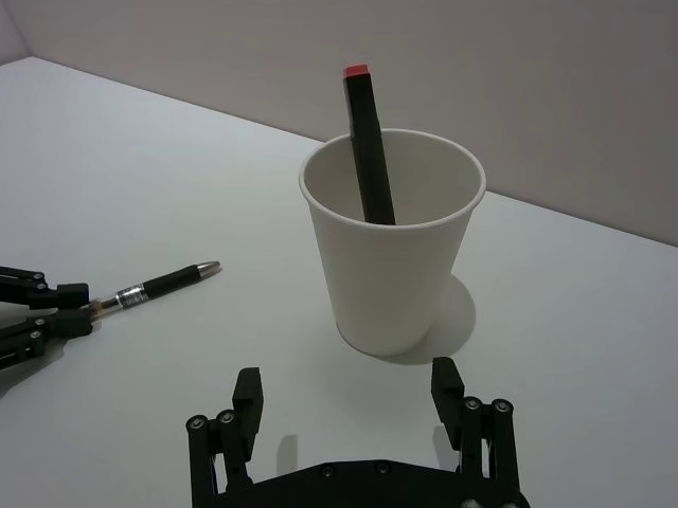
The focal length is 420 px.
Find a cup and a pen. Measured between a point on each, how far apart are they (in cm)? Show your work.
Cup: pixel (387, 272), depth ≈ 19.1 cm
Pen: pixel (135, 295), depth ≈ 30.0 cm
Gap across the image ≈ 17.0 cm
Depth gap = 30.0 - 19.1 = 10.9 cm
Total distance = √(gap across the image² + depth gap²) = √(17.0² + 10.9²) = 20.2 cm
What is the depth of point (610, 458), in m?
0.222
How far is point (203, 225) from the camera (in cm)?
37.3
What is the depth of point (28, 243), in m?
0.357
